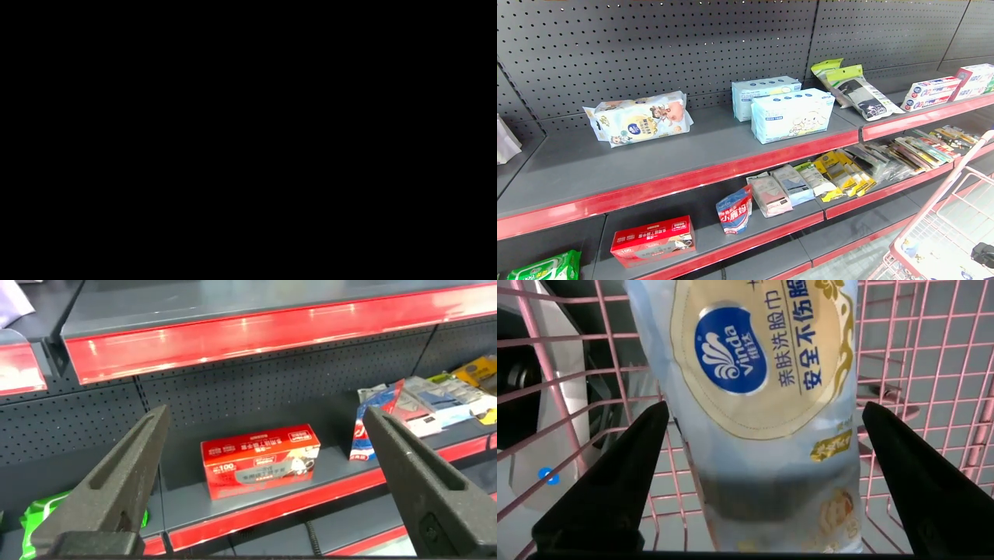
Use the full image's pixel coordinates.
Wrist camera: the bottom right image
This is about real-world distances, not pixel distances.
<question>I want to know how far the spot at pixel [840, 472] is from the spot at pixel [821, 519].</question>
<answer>About 0.8 inches.</answer>
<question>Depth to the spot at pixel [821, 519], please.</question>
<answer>About 3.9 inches.</answer>
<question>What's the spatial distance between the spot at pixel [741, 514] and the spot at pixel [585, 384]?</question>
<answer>About 25.7 inches.</answer>
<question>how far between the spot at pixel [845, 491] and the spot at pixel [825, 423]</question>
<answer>About 1.3 inches.</answer>
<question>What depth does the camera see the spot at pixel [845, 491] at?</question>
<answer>About 4.0 inches.</answer>
